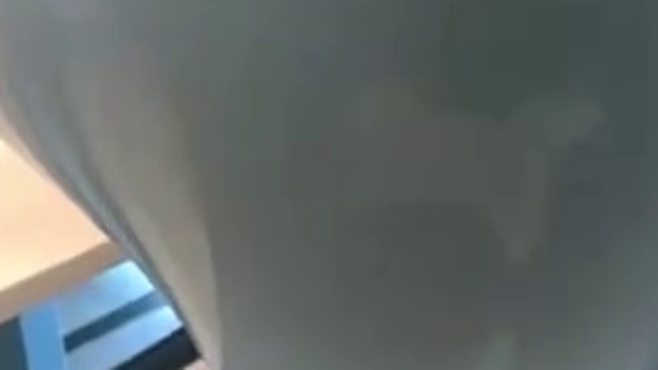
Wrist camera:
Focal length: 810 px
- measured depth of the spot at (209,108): 4.9 centimetres
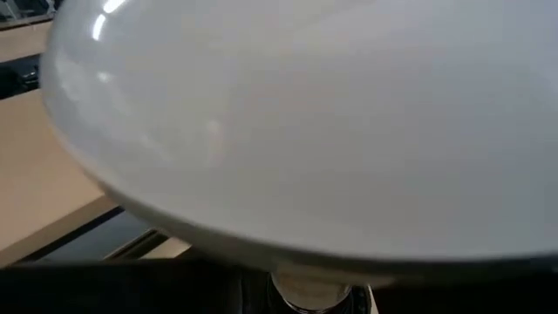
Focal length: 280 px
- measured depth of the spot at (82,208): 41.9 centimetres
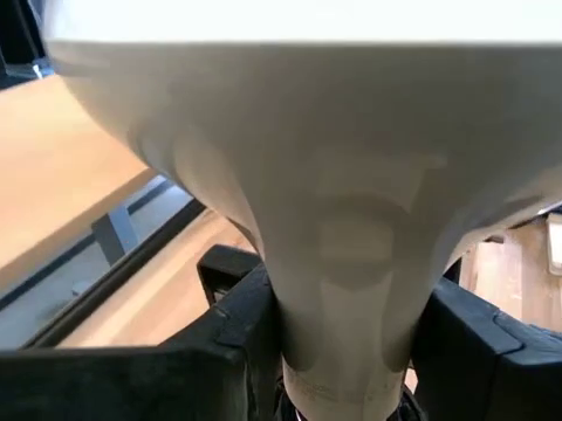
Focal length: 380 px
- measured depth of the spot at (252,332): 6.7 centimetres
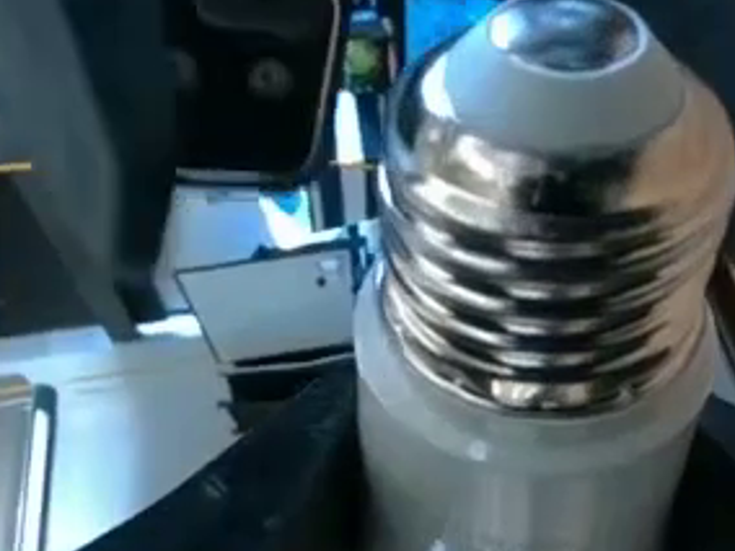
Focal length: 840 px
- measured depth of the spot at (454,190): 6.2 centimetres
